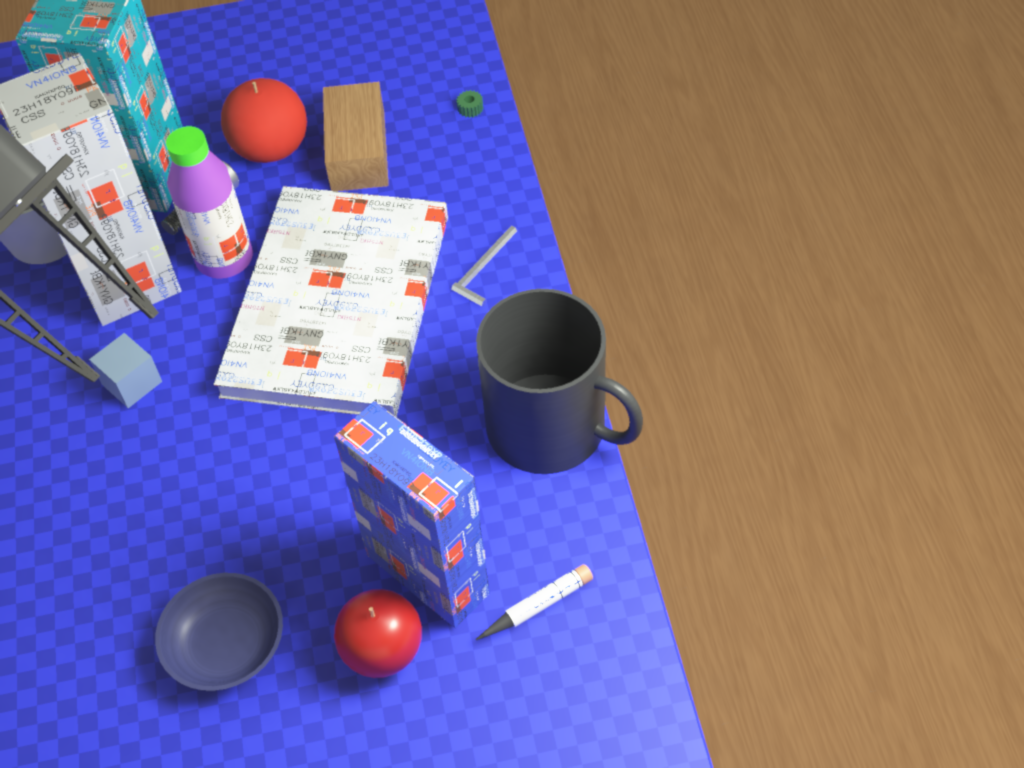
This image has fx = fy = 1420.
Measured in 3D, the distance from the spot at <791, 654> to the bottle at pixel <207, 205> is 102.5 centimetres.
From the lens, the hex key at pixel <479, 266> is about 118.0 centimetres away.
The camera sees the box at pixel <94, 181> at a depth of 105.5 centimetres.
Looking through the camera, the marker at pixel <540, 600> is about 99.7 centimetres away.
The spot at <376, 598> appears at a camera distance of 96.0 centimetres.
